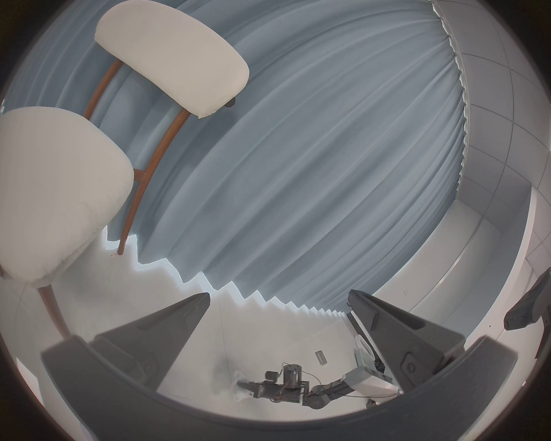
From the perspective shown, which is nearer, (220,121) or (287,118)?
(220,121)

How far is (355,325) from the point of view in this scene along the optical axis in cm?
191.9

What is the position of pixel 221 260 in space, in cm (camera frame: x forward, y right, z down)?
(68.2, -26.0, 19.2)

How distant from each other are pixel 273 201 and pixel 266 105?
0.36m

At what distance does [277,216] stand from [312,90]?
491mm

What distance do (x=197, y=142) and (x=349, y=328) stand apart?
266.9 cm

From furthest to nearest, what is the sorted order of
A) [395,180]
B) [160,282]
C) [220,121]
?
[395,180] → [160,282] → [220,121]

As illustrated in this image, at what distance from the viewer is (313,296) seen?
118.9 centimetres

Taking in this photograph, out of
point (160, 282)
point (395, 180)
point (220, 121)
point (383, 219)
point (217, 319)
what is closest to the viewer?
point (220, 121)

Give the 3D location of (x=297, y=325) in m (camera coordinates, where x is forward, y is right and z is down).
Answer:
(1.020, 0.172, 0.828)

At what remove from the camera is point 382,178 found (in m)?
0.64

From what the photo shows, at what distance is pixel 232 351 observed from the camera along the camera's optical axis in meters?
0.52

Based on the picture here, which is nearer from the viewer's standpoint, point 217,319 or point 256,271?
point 217,319

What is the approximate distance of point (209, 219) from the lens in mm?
540

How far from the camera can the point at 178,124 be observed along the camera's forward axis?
0.30 m

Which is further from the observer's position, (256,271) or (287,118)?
(256,271)

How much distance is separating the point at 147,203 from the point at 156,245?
16.4cm

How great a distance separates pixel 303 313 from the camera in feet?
4.04

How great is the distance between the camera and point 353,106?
402 mm

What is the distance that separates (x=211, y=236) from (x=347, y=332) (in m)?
2.16

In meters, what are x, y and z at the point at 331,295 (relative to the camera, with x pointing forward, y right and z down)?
(1.321, 0.548, 0.740)

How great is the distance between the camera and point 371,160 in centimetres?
63.8

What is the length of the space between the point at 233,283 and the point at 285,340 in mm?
512
